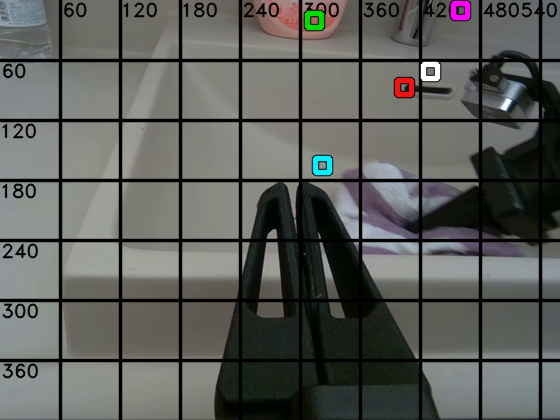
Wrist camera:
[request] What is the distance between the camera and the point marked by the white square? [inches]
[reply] About 19 inches from the camera.
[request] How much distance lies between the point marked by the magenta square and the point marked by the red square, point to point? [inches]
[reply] Best guess: 7 inches.
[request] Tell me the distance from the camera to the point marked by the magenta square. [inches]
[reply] About 22 inches from the camera.
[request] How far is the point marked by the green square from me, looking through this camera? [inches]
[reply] Roughly 19 inches.
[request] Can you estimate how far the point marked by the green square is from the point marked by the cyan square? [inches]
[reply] Approximately 7 inches.
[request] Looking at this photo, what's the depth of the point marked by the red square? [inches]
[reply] Roughly 19 inches.
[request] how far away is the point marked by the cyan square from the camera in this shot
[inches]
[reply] Somewhere near 19 inches.
